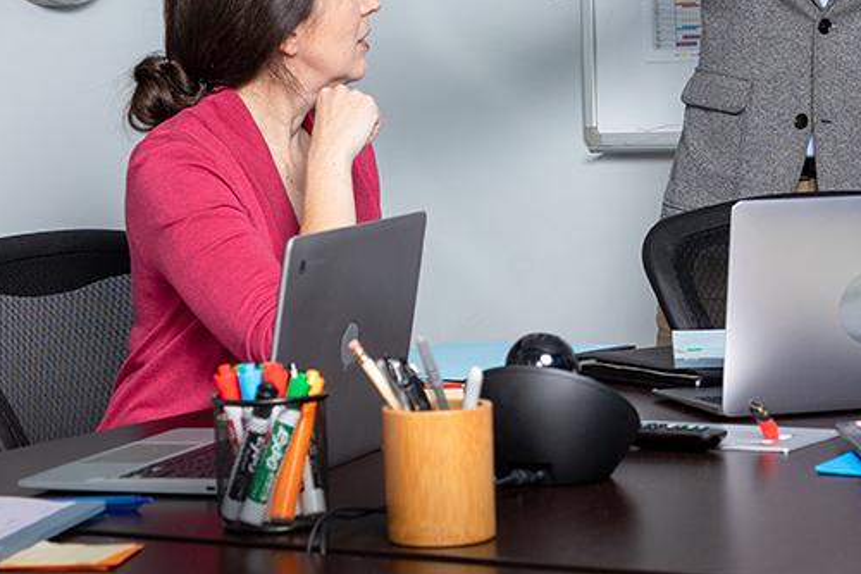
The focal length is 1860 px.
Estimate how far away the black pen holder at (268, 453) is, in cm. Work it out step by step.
Edge pixels: (270, 400), (270, 533)
True size parallel to the image plane: about 9.7 cm
Size in pixels = 533 - 400 = 133 px
Depth = focal length * true size / size in pixels = 1860 * 9.7 / 133 = 135.7 cm
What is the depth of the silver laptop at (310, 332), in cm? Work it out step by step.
Edge pixels: (110, 491), (421, 214)
True size parallel to the image plane: about 35.4 cm
Size in pixels = sqrt((421 - 110)^2 + (491 - 214)^2) = 416 px
Depth = focal length * true size / size in pixels = 1860 * 35.4 / 416 = 158.3 cm
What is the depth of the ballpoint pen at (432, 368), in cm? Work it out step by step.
Edge pixels: (419, 336), (443, 410)
True size parallel to the image plane: about 5.5 cm
Size in pixels = sqrt((443 - 419)^2 + (410 - 336)^2) = 78 px
Depth = focal length * true size / size in pixels = 1860 * 5.5 / 78 = 131.2 cm
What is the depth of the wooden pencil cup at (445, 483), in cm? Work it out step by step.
Edge pixels: (441, 410), (441, 548)
True size parallel to the image plane: about 9.6 cm
Size in pixels = 548 - 410 = 138 px
Depth = focal length * true size / size in pixels = 1860 * 9.6 / 138 = 129.4 cm
